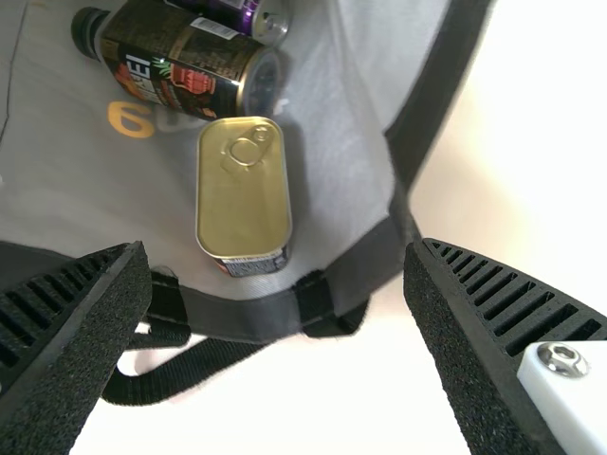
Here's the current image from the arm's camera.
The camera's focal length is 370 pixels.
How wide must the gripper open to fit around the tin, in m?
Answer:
0.058 m
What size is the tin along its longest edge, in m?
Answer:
0.107 m
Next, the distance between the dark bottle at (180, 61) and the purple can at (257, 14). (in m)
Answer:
0.072 m
